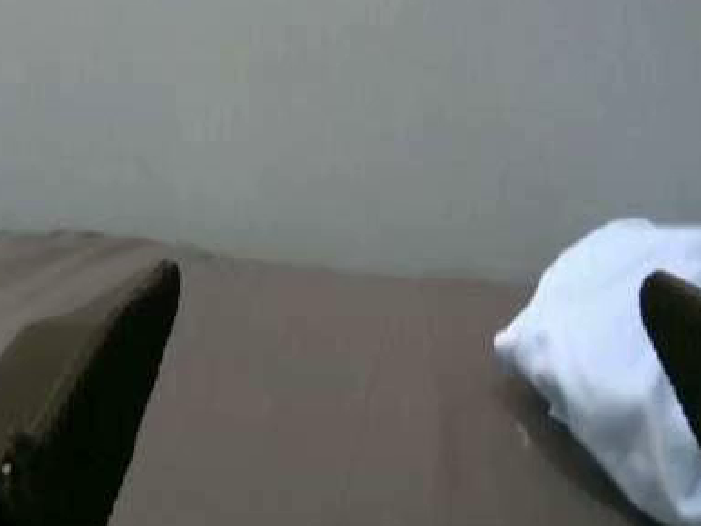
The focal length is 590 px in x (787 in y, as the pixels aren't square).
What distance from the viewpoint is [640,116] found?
0.628 m

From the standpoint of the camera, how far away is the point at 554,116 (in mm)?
641

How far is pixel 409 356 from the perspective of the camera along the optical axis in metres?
0.516

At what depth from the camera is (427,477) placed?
15.64 inches

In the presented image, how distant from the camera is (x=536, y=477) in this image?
1.309 ft

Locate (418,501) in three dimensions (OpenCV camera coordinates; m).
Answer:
(0.045, 0.117, 0.381)

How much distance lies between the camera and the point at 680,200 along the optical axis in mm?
644

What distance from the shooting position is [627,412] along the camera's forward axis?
35.3 centimetres

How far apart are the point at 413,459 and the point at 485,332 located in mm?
167

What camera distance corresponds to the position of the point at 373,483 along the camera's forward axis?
393mm

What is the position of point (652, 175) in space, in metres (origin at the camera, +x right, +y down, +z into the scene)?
(0.332, -0.072, 0.640)

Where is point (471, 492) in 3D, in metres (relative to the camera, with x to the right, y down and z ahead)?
(0.081, 0.115, 0.388)

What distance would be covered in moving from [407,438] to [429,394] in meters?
0.050

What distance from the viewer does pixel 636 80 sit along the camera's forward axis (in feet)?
2.031
